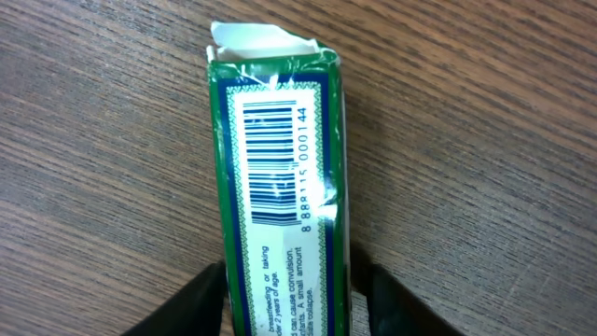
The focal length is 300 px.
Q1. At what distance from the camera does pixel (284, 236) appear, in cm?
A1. 6.9 centimetres

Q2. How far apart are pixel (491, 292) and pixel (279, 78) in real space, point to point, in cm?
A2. 9.6 centimetres

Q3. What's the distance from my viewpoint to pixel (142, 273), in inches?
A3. 3.9 inches

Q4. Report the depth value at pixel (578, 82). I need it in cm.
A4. 8.5 centimetres

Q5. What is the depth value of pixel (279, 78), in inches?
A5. 2.4 inches

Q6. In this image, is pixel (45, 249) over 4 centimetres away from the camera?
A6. yes

